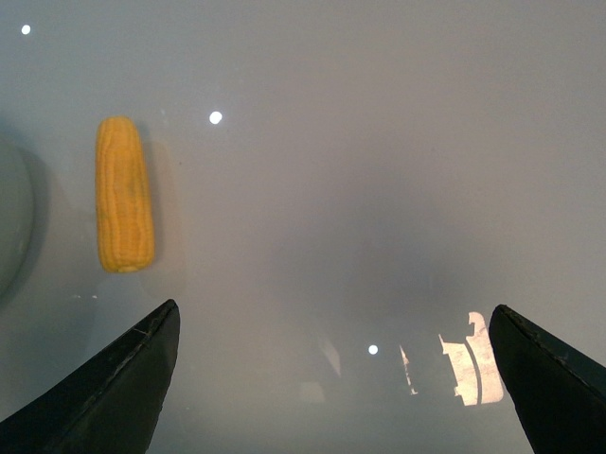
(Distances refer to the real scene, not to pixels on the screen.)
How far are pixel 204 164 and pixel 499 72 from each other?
29.3 centimetres

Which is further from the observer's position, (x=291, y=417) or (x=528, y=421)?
(x=291, y=417)

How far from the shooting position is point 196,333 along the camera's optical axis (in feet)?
1.200

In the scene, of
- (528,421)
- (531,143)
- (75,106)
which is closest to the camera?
(528,421)

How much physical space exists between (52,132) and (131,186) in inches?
7.33

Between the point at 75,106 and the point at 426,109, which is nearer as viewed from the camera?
the point at 426,109

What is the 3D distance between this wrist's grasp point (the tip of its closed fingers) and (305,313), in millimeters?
248

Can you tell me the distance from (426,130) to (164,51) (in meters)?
0.311

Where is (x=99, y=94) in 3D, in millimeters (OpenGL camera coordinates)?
(-243, 164, -447)

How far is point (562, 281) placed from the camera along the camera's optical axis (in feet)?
0.974

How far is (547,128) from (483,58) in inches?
3.36

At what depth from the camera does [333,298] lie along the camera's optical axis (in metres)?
0.339

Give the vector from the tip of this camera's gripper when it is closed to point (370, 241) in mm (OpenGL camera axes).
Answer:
(53, 13, -238)

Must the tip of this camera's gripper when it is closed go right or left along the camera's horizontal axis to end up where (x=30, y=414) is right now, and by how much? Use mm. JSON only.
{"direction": "left", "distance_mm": 53}

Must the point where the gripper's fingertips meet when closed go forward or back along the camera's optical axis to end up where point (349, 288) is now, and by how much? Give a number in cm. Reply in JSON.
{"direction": "forward", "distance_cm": 23.6}

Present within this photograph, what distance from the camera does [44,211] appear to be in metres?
0.439

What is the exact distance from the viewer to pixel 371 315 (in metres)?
0.328

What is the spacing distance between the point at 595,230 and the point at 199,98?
39.0 centimetres

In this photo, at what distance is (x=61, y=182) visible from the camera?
44.0 centimetres

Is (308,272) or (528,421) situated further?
(308,272)

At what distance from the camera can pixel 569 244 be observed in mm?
300

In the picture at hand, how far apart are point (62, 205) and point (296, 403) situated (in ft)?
1.128

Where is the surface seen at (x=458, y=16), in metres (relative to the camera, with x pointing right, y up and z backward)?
(0.146, 0.202, -0.351)

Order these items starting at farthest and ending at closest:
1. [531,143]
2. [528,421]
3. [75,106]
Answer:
[75,106], [531,143], [528,421]

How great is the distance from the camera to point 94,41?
0.467 meters

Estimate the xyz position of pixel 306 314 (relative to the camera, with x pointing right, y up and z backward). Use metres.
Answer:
(0.003, -0.076, -0.343)

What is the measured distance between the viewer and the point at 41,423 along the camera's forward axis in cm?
6.0
